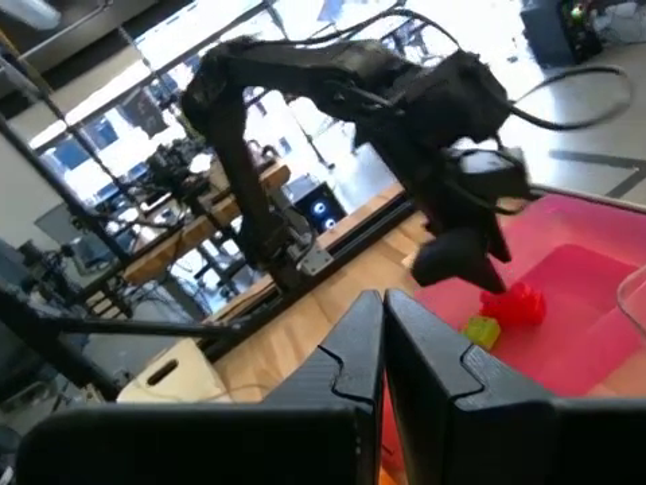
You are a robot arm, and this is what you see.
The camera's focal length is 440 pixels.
Find the distance between the spot at column 501, row 53 and the camera. Measure in cm. Answer in a sentence.
The scene depth at the spot at column 501, row 53 is 385 cm.
Can you tell how far the spot at column 499, row 288 is from the camera, in cm? Answer in a sentence.
Along the camera's viewing axis, the spot at column 499, row 288 is 43 cm out.
The spot at column 374, row 104 is how far from the spot at column 497, row 123, in cm? Answer in a sentence.
The spot at column 497, row 123 and the spot at column 374, row 104 sit about 10 cm from each other.
